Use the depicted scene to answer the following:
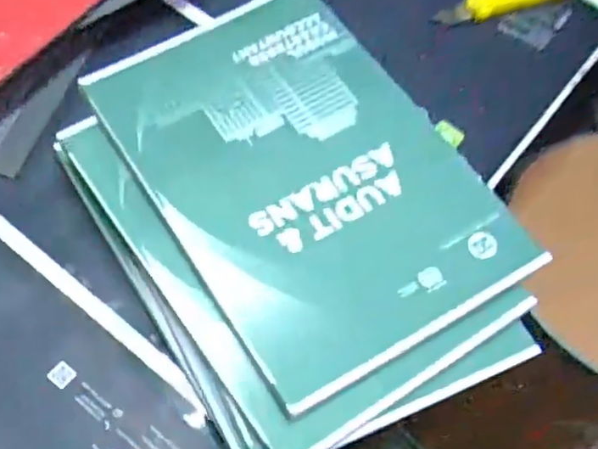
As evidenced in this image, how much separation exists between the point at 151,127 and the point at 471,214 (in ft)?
0.81

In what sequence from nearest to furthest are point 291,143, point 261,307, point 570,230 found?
point 261,307 < point 291,143 < point 570,230

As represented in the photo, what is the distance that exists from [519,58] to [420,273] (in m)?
0.31

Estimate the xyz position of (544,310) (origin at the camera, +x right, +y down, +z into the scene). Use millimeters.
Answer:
(505, 186, 1394)

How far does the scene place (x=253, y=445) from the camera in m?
0.40

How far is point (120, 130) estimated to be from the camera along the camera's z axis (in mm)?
486

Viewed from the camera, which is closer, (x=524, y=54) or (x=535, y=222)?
(x=524, y=54)

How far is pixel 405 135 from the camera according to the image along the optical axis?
512mm

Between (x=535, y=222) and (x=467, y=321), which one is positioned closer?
(x=467, y=321)

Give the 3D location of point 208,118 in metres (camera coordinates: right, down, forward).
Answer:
(-0.073, -0.082, 0.503)

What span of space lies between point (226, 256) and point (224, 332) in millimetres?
55

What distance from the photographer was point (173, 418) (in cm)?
43.6

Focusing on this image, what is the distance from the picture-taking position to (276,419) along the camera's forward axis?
0.40 m

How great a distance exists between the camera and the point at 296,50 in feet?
1.78

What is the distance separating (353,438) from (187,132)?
25.9cm

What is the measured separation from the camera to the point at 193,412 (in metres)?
0.44

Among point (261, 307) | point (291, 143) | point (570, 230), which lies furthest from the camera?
point (570, 230)

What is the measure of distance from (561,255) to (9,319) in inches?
43.93

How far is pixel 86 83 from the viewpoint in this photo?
504mm

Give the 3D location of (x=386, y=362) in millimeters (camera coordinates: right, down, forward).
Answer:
(56, 91, 417)

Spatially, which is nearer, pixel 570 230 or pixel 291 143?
pixel 291 143

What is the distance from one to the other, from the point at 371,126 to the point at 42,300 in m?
0.29

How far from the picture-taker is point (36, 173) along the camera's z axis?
1.798ft
